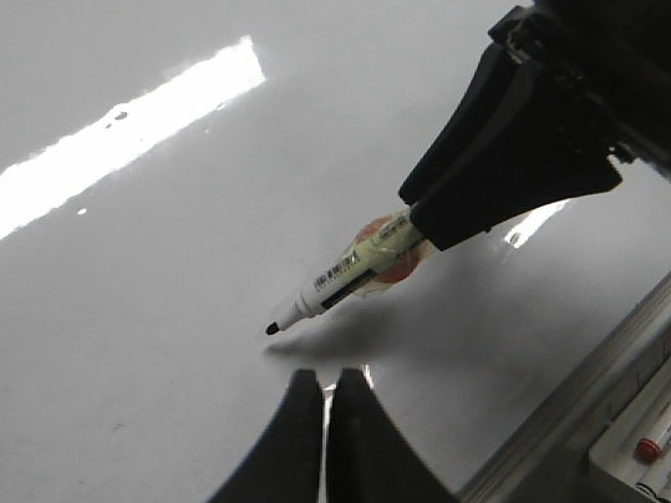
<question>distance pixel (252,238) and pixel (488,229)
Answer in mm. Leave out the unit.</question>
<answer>115</answer>
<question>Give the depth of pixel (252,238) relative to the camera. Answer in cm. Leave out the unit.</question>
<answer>29.2</answer>
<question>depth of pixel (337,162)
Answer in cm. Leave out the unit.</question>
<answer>32.0</answer>
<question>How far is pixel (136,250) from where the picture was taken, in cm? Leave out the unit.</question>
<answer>27.4</answer>
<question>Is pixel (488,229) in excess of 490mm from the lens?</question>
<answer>No</answer>
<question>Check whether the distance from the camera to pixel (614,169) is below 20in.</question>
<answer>Yes</answer>
